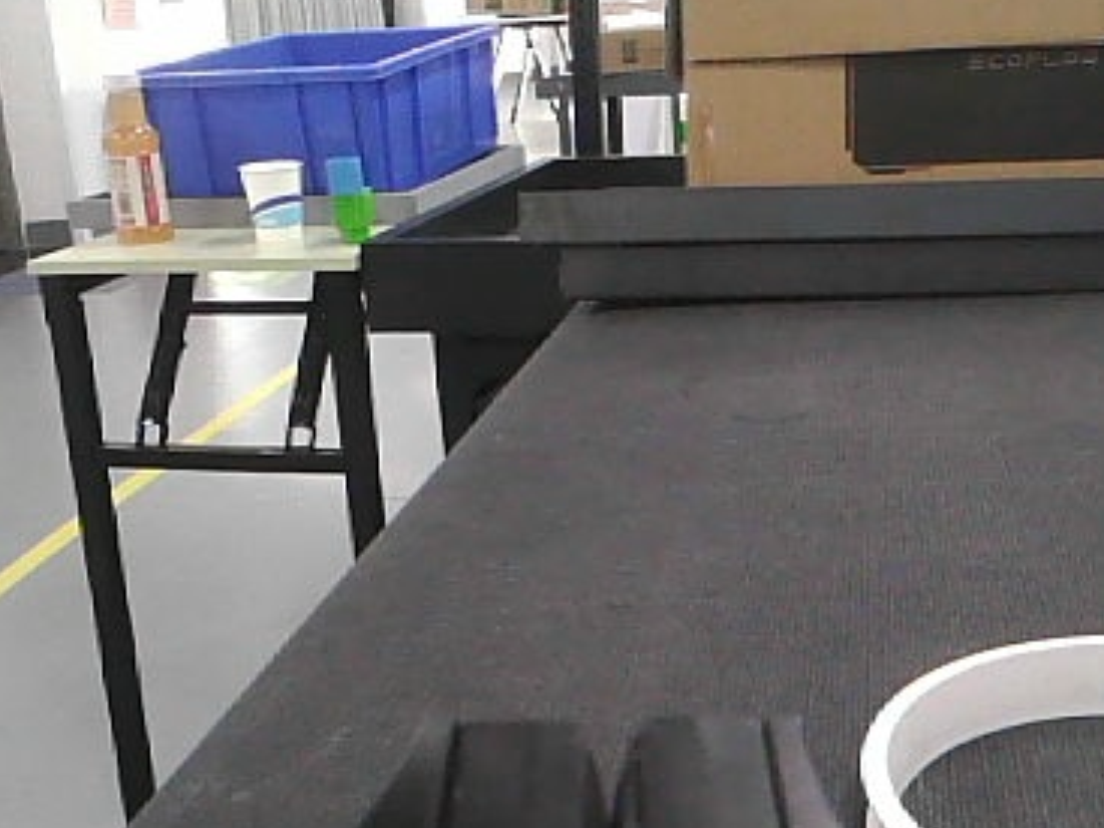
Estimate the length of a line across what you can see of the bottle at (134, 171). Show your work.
True span ~ 20.2 cm
Edge pixels: (119, 76), (146, 242)
Span in the image = sqrt((146 - 119)**2 + (242 - 76)**2) = 168 px
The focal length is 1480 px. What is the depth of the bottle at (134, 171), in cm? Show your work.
Distance = focal length * true span / span in the image = 1480 * 20.2 / 168 = 178.0 cm
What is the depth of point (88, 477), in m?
1.879
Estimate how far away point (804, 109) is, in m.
1.094
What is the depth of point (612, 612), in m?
0.580
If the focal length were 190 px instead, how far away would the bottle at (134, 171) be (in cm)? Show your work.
Distance = focal length * true span / span in the image = 190 * 20.2 / 168 = 22.8 cm
